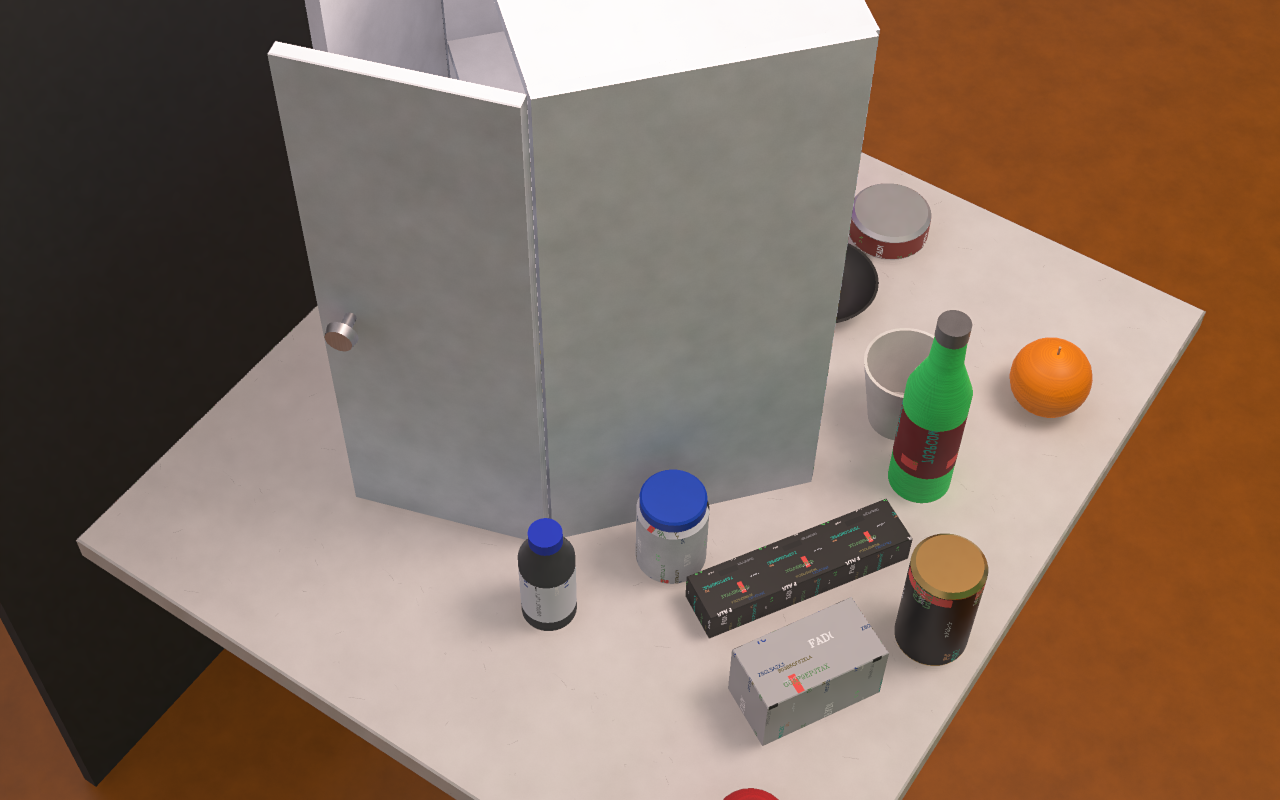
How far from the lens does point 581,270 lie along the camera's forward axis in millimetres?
1412

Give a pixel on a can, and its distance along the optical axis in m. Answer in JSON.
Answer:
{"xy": [890, 221], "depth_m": 1.903}

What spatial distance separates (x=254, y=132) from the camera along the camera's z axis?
1.977 m

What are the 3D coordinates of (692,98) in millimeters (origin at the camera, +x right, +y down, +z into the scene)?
(37, -215, 1299)

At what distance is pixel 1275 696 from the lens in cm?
243.8

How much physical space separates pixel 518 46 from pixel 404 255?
0.693ft

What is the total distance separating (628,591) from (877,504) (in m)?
0.244

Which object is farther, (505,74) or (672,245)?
(505,74)

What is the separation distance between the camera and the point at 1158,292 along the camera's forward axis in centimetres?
189.4

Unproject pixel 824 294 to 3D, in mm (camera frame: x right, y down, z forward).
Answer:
(154, -88, 1520)

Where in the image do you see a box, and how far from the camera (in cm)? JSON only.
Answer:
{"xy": [807, 670], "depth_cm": 154.1}

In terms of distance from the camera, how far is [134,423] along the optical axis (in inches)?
80.21

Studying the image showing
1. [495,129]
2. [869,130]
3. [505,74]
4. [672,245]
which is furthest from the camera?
[869,130]

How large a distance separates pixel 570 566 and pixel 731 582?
0.502 ft

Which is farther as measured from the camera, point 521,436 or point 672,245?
point 521,436

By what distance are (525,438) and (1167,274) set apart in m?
1.639

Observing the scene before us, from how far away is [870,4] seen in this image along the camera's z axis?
3.277 m

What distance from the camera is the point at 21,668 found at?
2.443 meters

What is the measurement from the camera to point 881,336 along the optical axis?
1.745 metres
